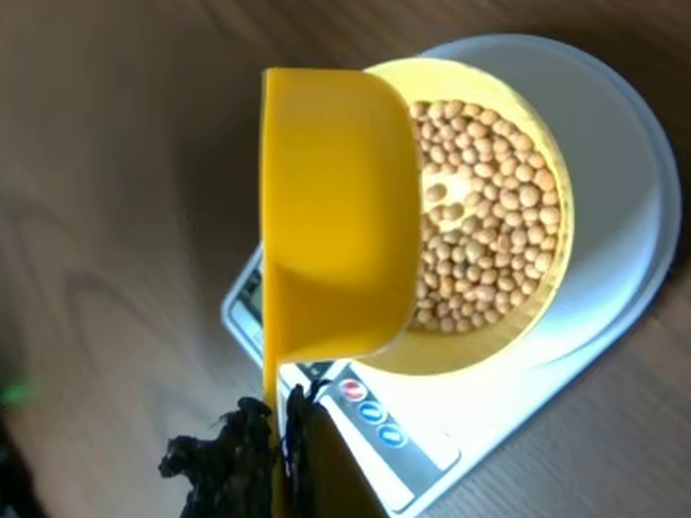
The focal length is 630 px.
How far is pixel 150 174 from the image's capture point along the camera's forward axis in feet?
1.337

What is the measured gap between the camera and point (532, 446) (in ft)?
1.008

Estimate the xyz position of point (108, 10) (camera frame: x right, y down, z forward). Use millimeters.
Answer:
(-167, -175, 419)

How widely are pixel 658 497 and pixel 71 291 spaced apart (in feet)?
1.242

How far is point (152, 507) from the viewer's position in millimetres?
420

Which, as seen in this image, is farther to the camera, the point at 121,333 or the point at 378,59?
the point at 121,333

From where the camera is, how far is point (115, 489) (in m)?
0.437

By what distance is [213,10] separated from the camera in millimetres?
378

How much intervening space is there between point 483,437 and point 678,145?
5.79 inches

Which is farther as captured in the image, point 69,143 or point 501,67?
point 69,143

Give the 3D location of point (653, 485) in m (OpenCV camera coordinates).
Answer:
(0.127, 0.094, 0.286)

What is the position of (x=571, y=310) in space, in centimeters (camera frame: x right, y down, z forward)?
(8.6, 2.0, 25.9)

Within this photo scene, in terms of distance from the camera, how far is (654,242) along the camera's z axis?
0.247m

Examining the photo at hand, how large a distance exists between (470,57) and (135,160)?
0.241 m

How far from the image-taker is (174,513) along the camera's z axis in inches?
16.22

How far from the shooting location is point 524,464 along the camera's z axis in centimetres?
30.9

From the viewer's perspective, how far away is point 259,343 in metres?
0.354

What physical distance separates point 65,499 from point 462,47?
0.423 m

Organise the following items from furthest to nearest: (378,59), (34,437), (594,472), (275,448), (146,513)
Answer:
(34,437), (146,513), (378,59), (594,472), (275,448)

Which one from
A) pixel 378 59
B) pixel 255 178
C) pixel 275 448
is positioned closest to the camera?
pixel 275 448

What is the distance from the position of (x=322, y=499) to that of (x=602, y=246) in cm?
20.9

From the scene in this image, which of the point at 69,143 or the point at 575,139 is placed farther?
the point at 69,143

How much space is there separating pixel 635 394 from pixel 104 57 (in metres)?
0.379
